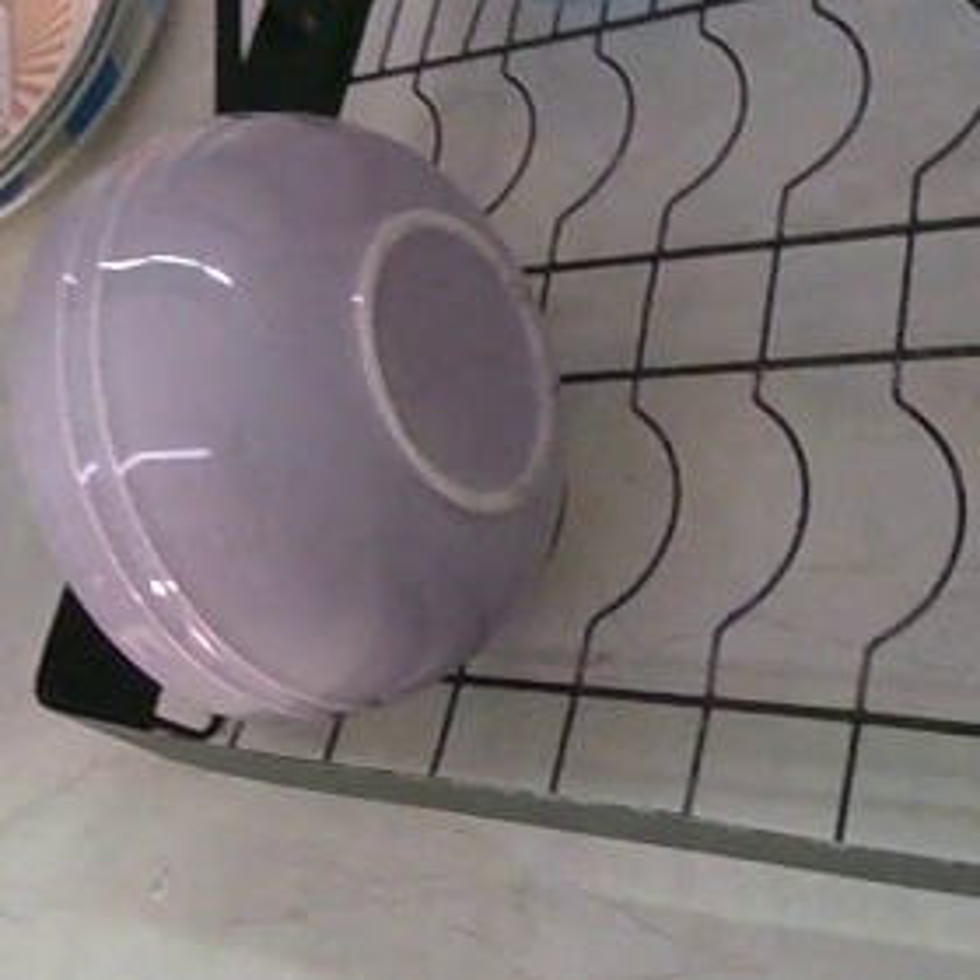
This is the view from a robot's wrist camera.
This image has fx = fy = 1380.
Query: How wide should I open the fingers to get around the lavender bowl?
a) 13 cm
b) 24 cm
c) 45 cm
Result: a) 13 cm
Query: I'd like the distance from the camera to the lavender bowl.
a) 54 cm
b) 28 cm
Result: b) 28 cm
